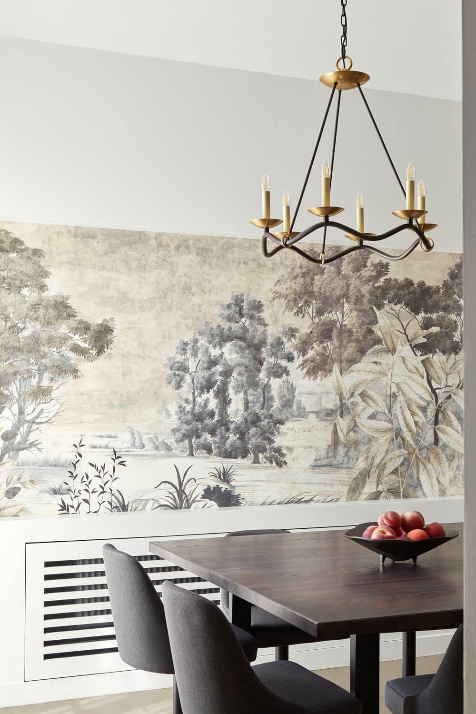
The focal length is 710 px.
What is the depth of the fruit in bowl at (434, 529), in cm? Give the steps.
Edges: (424, 530), (445, 530)
Real size ≈ 6.8 cm
Size in the image = 445 - 424 = 21 px
Distance from the camera = focal length * real size / size in the image = 710 * 6.8 / 21 = 229.9 cm
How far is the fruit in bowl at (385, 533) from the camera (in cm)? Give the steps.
Edges: (370, 536), (396, 536)
Real size ≈ 8.5 cm
Size in the image = 396 - 370 = 26 px
Distance from the camera = focal length * real size / size in the image = 710 * 8.5 / 26 = 232.1 cm
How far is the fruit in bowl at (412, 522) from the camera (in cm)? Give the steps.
Edges: (401, 522), (424, 522)
Real size ≈ 8.1 cm
Size in the image = 424 - 401 = 23 px
Distance from the camera = focal length * real size / size in the image = 710 * 8.1 / 23 = 250.0 cm
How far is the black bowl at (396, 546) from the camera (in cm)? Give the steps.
Edges: (348, 530), (453, 539)
Real size ≈ 34.5 cm
Size in the image = sqrt((453 - 348)^2 + (539 - 530)^2) = 105 px
Distance from the camera = focal length * real size / size in the image = 710 * 34.5 / 105 = 233.3 cm
